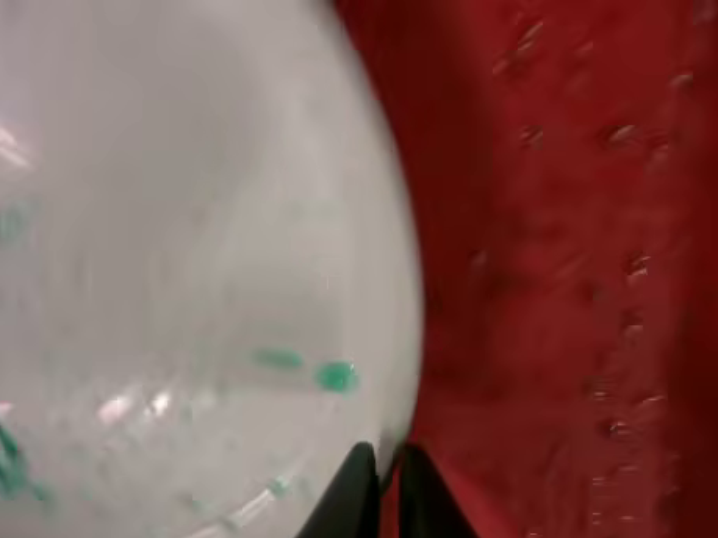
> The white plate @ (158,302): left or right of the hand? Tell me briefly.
Left, that's it.
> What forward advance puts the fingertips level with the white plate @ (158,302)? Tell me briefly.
Around 2.7 cm forward.
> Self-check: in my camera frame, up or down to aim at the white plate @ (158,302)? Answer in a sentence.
Shift up, then it points at the white plate @ (158,302).
